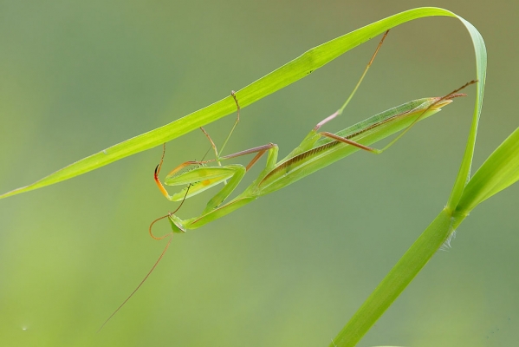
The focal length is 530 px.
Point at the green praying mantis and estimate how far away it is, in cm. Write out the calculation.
Pixel: (284, 168)
Endpoints: (105, 322), (474, 82)
Apparent span = sqrt((474 - 105)**2 + (322 - 82)**2) = 440 px
Physical span ~ 9.3 cm
Distance from the camera = focal length * physical span / apparent span = 530 * 9.3 / 440 = 11.2 cm
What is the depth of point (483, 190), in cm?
8.2
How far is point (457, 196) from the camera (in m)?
0.08
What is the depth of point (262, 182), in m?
0.12
